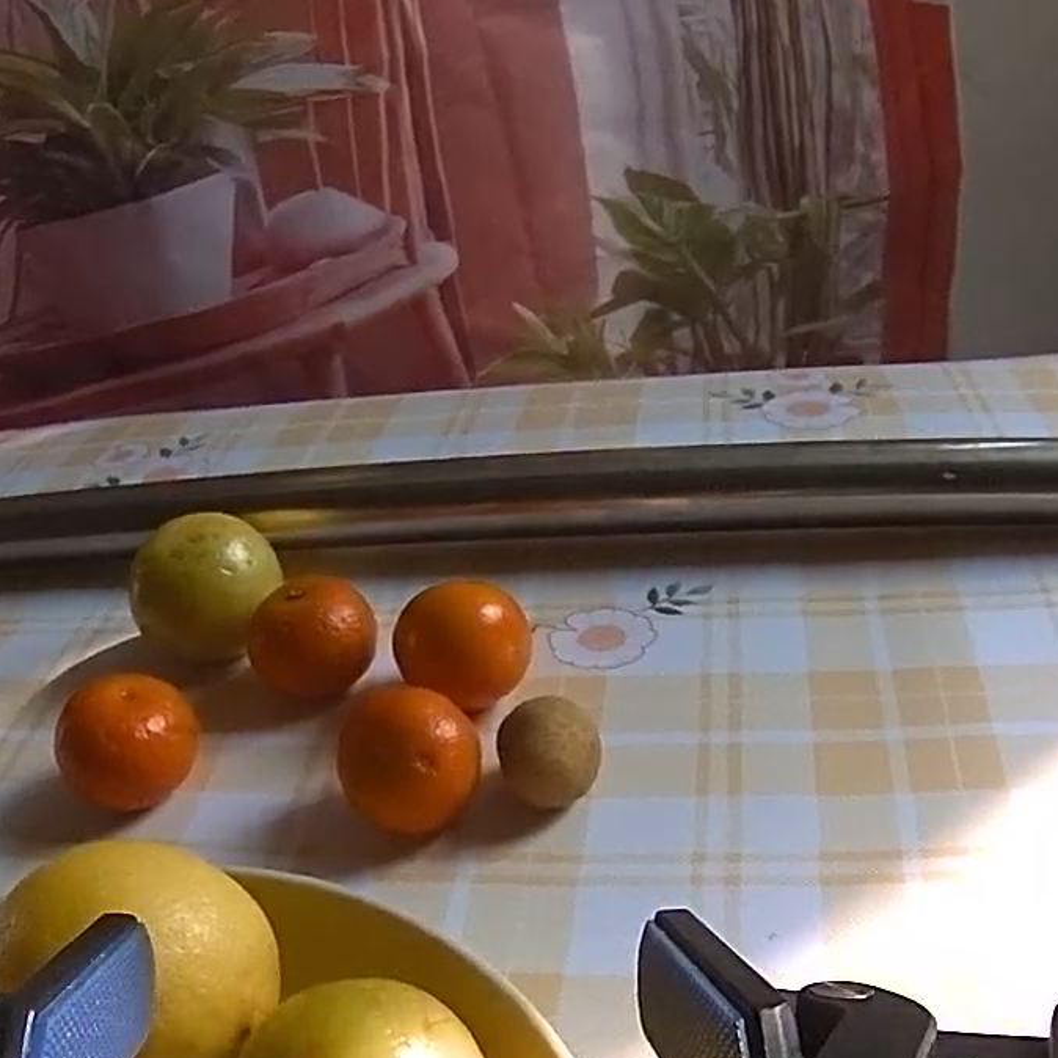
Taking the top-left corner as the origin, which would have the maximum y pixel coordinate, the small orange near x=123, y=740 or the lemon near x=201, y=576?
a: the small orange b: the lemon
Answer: a
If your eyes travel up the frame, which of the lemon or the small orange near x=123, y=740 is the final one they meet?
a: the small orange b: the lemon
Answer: b
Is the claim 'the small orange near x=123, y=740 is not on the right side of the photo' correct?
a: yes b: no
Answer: a
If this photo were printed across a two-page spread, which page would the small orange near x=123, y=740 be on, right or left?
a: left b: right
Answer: a
